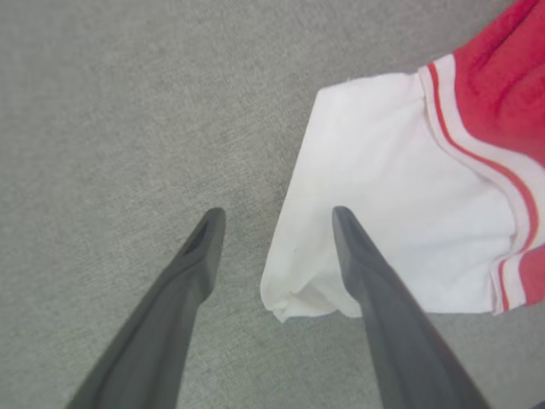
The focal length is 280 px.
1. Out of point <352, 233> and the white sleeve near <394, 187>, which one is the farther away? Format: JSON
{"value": "white sleeve near <394, 187>"}
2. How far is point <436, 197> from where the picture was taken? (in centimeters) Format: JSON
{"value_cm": 13.0}
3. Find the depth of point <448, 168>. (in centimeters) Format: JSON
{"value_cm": 13.2}
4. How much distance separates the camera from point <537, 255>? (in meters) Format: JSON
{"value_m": 0.124}
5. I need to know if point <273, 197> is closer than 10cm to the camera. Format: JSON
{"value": false}
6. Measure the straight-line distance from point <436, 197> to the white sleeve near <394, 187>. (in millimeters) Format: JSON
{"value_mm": 21}
